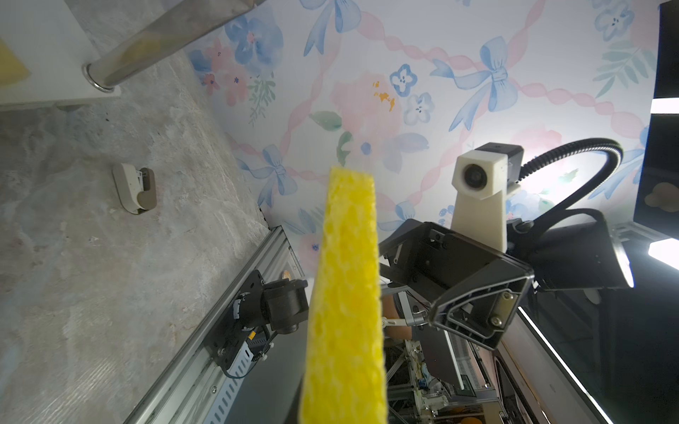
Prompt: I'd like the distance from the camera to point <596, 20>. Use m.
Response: 0.482m

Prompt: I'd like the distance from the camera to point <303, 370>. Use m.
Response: 0.655m

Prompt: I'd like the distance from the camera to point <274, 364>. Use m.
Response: 0.545m

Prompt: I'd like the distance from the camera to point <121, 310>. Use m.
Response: 0.296m

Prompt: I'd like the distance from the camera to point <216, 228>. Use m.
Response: 0.491m

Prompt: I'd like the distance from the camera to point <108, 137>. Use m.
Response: 0.336m

